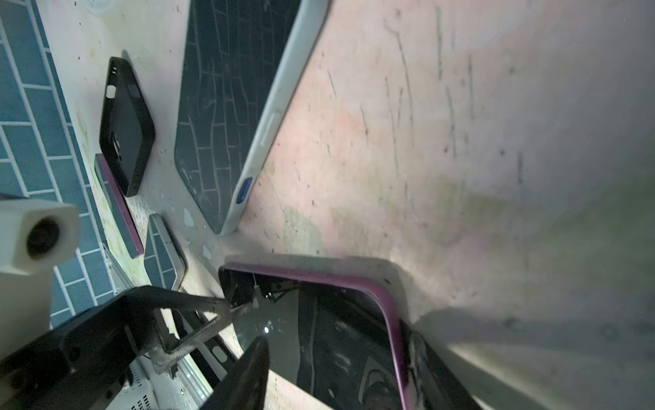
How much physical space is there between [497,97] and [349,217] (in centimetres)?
6.1

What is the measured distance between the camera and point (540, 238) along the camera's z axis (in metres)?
0.06

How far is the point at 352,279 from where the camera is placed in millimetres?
104

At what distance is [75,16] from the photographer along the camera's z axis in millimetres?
260

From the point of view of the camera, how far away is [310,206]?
11.2cm

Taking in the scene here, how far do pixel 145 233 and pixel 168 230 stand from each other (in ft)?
0.32

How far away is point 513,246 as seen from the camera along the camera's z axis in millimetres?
67

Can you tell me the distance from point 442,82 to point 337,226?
0.06m

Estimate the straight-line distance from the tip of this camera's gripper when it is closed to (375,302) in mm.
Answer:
25

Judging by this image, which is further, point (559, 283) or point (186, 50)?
point (186, 50)

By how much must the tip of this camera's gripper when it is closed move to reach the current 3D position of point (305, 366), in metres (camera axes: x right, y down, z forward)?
(-0.015, 0.034, 0.043)

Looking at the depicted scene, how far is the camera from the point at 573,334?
63 mm

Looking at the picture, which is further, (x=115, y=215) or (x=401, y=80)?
(x=115, y=215)

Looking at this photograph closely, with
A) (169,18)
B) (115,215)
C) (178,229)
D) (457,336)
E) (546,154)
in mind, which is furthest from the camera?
(115,215)

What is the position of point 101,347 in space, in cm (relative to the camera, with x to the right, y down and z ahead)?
(-13.8, 7.3, 13.7)

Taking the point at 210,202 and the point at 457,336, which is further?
the point at 210,202

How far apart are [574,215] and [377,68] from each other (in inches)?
2.66

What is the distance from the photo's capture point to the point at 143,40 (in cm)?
17.6

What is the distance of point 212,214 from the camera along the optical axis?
0.15 metres

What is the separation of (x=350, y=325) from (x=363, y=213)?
0.166 ft

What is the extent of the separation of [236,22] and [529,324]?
0.485 feet

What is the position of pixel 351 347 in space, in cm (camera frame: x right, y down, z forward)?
(0.9, 5.9, 11.0)

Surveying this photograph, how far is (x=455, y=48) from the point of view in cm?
6.4

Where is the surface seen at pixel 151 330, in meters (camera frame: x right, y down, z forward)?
(-0.129, 0.076, 0.162)

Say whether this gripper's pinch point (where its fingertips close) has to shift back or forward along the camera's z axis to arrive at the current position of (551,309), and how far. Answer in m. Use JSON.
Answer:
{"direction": "back", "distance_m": 0.029}

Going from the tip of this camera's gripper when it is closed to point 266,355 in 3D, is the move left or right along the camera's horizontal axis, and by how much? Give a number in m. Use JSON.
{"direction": "left", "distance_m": 0.025}

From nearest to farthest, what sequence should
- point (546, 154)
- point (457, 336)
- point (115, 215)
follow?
point (546, 154), point (457, 336), point (115, 215)
